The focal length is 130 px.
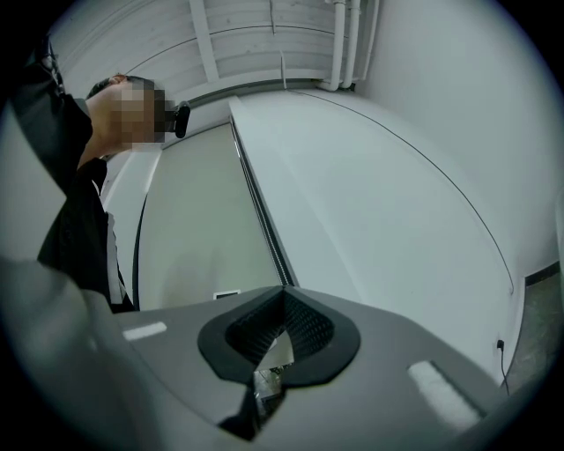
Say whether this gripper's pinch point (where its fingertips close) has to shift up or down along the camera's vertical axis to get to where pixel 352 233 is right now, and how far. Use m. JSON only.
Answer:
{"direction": "up", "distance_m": 0.029}

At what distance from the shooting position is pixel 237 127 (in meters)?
0.527

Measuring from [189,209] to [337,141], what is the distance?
750 mm

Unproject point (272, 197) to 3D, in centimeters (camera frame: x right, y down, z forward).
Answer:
(-3.1, -6.1, 32.0)

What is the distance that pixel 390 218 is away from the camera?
0.944 feet

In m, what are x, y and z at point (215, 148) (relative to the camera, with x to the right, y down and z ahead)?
(-0.505, -0.538, 0.823)

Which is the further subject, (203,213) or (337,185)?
(203,213)

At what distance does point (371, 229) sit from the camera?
0.905 feet

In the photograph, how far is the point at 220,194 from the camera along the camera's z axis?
2.078 feet

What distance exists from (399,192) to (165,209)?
3.484 ft

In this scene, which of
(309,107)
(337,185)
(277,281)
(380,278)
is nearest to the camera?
(380,278)

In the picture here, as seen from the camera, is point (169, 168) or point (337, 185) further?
point (169, 168)

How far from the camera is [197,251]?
0.500 metres

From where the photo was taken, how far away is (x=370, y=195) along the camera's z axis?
0.321 metres

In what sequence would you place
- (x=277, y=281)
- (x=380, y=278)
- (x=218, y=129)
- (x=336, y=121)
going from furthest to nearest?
1. (x=218, y=129)
2. (x=336, y=121)
3. (x=277, y=281)
4. (x=380, y=278)

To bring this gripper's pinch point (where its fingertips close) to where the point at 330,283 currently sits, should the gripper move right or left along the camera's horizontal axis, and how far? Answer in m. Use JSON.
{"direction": "right", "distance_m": 0.089}

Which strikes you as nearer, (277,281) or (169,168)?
(277,281)

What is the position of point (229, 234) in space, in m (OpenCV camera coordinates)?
(-0.236, 0.050, 0.535)

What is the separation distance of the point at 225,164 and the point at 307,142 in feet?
1.782

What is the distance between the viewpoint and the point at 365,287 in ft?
0.727

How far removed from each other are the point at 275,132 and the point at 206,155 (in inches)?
23.61

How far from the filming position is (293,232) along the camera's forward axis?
0.907ft

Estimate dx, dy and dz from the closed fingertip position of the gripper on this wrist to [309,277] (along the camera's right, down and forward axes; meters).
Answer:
(0.051, 0.048, 0.125)

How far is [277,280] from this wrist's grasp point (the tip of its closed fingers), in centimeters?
38.0

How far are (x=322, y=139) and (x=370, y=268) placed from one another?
1.534ft

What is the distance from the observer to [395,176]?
0.359 meters

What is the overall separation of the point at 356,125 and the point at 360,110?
340 mm
